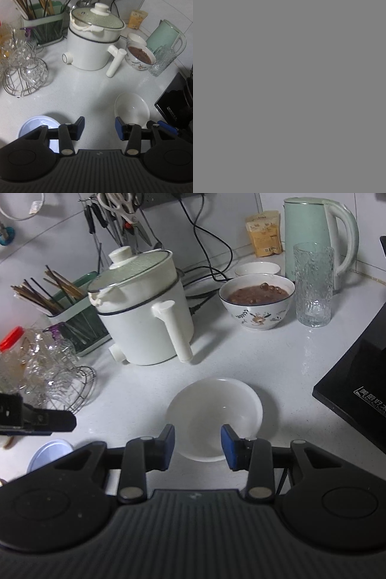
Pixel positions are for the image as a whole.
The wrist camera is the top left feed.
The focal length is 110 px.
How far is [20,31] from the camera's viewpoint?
9.52 inches

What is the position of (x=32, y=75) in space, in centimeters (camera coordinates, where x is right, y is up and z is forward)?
(-15.8, 5.1, 24.2)

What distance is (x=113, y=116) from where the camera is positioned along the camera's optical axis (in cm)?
32.8

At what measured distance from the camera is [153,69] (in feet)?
1.528

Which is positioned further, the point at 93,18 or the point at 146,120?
the point at 146,120

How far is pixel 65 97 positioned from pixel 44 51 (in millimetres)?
222

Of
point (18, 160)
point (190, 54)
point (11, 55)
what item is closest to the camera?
point (18, 160)

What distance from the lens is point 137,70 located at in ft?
1.525

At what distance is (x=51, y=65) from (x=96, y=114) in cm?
23.0

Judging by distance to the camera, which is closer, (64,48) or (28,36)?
(28,36)

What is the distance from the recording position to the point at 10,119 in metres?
0.237

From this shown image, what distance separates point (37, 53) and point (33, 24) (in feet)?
0.407

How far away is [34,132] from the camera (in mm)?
81

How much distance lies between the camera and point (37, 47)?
0.367 meters

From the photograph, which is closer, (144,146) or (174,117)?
(144,146)

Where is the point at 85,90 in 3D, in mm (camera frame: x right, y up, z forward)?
(-34, 19, 345)

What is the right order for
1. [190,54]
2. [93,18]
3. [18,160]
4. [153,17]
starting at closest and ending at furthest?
1. [18,160]
2. [93,18]
3. [190,54]
4. [153,17]

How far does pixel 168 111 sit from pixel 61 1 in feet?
2.127

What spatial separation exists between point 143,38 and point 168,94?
1.618 feet

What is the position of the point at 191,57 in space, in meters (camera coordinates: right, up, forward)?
(0.668, 0.271, 0.538)

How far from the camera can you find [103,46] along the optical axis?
291 millimetres

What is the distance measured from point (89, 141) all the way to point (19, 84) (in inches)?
10.77

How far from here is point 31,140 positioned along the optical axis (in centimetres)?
6.6
